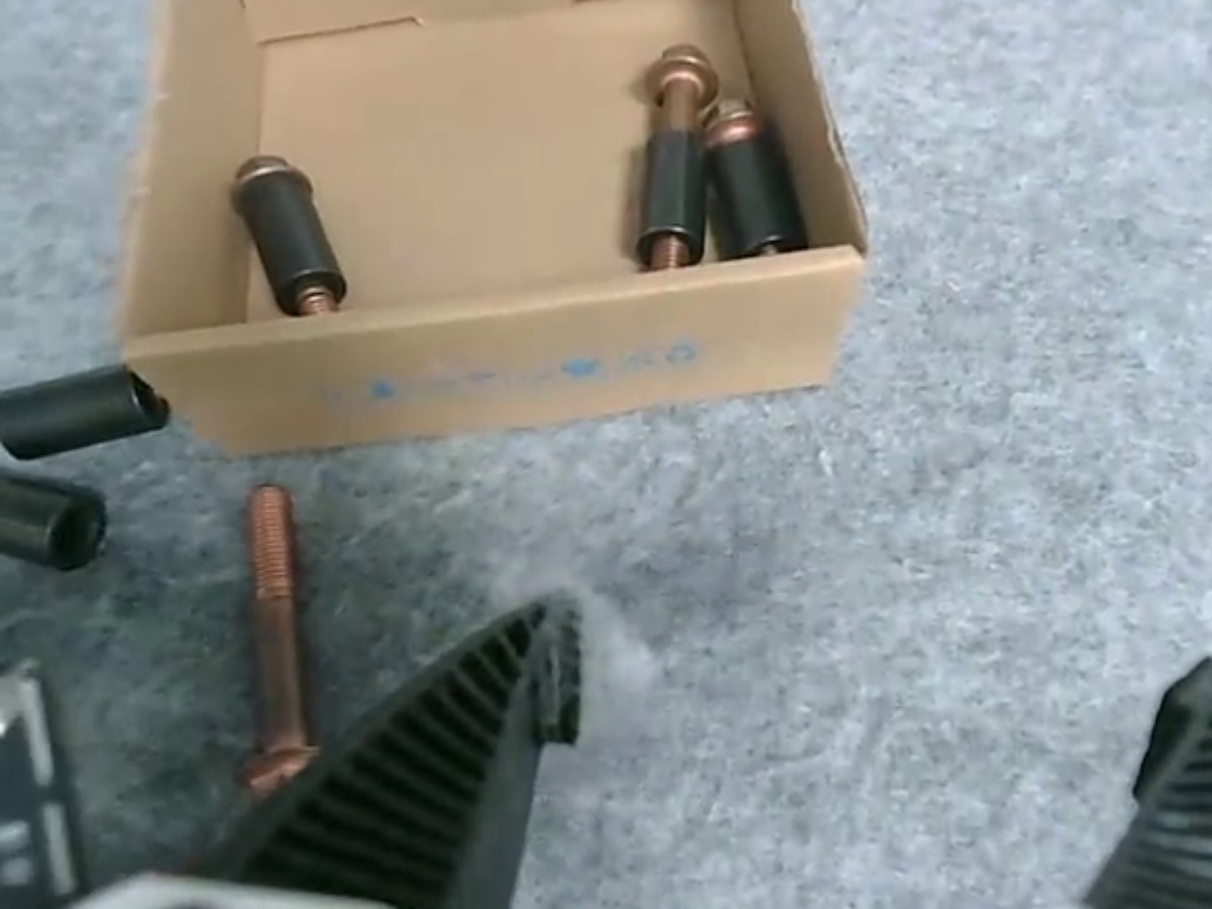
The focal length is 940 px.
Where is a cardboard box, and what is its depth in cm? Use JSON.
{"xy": [450, 86], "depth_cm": 28.6}
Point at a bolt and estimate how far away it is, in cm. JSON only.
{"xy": [278, 703], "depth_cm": 20.1}
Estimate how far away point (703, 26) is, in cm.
29.5
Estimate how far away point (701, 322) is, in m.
0.204
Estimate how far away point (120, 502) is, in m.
0.229
